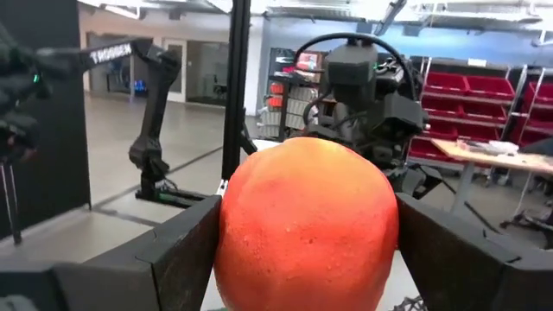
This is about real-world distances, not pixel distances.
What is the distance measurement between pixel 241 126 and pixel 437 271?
1.981 feet

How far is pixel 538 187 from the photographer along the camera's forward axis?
257.6cm

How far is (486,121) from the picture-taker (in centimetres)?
347.1

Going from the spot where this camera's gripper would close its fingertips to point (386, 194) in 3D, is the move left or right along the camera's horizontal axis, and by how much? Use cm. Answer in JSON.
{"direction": "right", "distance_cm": 2.6}

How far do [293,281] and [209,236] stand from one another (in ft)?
0.10

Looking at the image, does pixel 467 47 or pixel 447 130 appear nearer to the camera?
pixel 447 130

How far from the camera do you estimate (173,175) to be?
2.90 meters

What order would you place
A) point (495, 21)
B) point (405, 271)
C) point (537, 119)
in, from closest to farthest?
point (405, 271), point (537, 119), point (495, 21)

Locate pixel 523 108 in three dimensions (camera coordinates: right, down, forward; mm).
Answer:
(3089, -603, 3479)

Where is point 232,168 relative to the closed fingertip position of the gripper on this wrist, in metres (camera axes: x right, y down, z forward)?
(-0.121, 0.010, 0.579)

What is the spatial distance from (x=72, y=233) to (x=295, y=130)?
1.96 meters

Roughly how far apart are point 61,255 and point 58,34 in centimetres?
140.5

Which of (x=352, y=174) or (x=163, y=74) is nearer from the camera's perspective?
(x=352, y=174)

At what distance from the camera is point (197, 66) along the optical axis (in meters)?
5.08

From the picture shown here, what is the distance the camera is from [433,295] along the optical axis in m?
0.08

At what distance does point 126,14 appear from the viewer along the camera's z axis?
493.7cm

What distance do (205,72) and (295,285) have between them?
213.21 inches

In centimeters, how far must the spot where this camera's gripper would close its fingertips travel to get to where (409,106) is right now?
24.7

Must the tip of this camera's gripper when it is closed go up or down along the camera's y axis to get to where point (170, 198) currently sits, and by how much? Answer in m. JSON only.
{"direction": "down", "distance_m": 0.097}

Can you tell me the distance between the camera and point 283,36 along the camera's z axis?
4.94m

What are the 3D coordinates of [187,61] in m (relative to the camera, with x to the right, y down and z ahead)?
(-1.634, -1.724, 5.072)

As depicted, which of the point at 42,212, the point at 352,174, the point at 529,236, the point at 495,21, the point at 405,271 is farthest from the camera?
the point at 495,21

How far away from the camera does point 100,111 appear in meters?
5.01

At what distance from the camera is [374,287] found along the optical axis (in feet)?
0.28

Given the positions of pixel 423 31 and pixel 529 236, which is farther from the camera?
pixel 423 31

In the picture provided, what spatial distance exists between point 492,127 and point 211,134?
394.5 centimetres

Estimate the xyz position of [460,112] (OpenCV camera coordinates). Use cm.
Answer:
(232.8, -55.6, 353.4)
